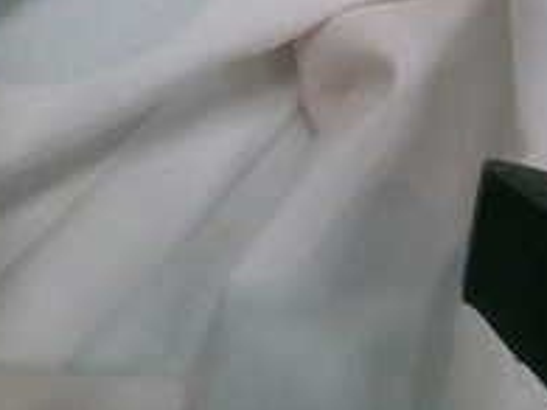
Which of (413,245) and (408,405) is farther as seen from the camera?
(413,245)

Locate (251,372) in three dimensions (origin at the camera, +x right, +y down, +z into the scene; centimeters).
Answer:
(-0.6, 3.9, 14.9)

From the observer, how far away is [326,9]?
18.4 cm

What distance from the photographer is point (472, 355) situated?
0.479 ft

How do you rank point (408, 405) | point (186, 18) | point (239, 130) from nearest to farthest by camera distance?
point (408, 405)
point (186, 18)
point (239, 130)

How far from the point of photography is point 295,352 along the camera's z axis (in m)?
0.152

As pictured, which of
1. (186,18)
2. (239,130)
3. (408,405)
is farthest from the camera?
(239,130)

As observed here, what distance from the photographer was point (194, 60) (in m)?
0.172

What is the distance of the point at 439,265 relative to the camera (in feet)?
0.569

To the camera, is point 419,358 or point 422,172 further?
point 422,172

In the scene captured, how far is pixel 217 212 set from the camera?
0.607ft

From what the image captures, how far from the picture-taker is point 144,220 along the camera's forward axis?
0.178 m

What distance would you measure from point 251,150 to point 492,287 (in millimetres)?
110

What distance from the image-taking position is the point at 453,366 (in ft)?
0.496

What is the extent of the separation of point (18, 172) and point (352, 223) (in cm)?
9.3

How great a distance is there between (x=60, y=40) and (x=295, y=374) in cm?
10.7

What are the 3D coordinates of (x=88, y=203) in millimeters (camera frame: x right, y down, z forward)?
(-55, 0, 175)

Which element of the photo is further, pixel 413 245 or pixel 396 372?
pixel 413 245

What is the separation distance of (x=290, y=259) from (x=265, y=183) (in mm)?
35

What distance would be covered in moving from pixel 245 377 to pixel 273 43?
0.095m

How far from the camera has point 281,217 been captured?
16.7 centimetres

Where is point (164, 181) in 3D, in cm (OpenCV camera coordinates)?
(-3.3, -0.7, 18.3)

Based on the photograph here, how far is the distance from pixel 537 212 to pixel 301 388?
0.263ft
